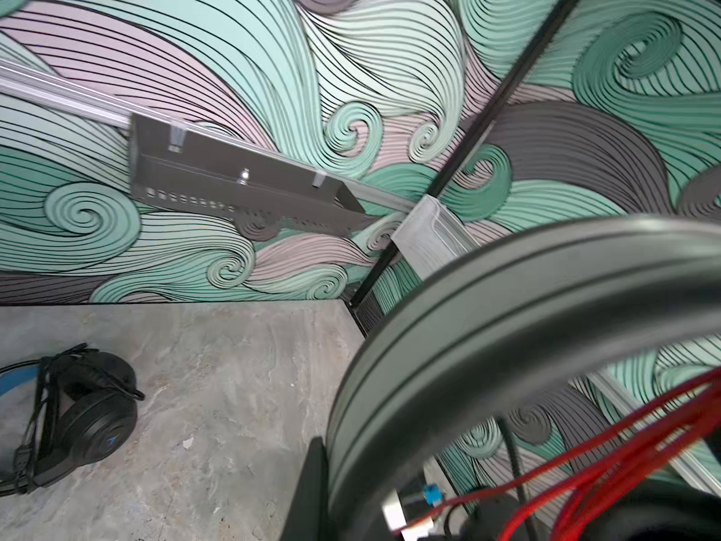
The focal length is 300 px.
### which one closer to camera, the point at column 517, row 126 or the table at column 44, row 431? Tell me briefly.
It looks like the table at column 44, row 431 is nearer.

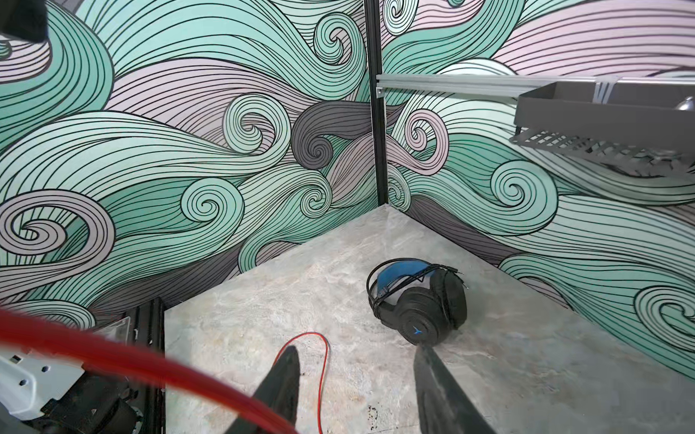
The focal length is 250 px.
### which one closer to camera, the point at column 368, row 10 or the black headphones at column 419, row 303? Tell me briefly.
It looks like the black headphones at column 419, row 303 is nearer.

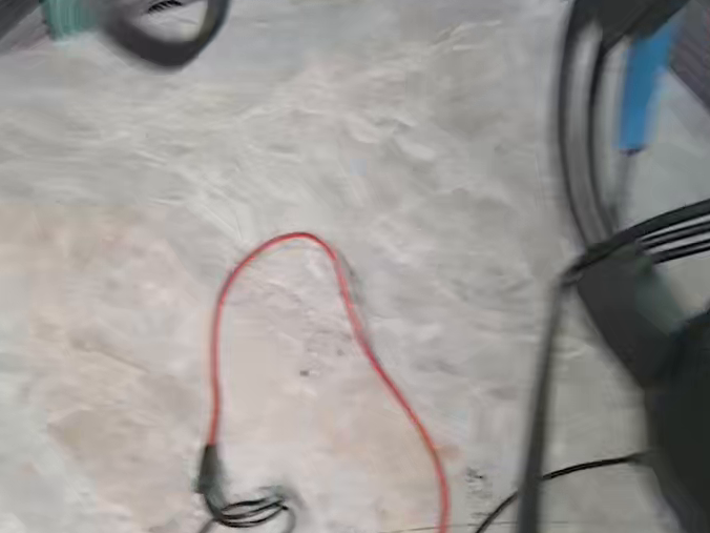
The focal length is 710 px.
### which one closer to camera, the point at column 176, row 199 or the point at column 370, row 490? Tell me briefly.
It looks like the point at column 370, row 490 is nearer.

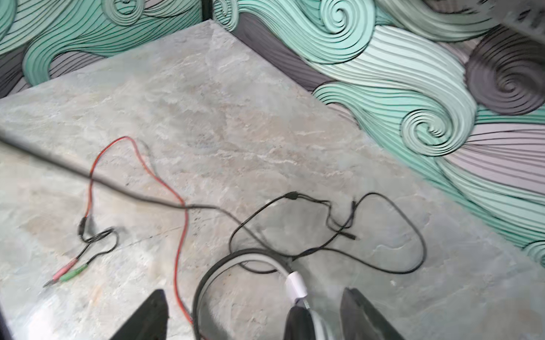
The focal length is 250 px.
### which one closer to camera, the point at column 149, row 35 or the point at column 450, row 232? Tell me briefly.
It looks like the point at column 450, row 232 is nearer.

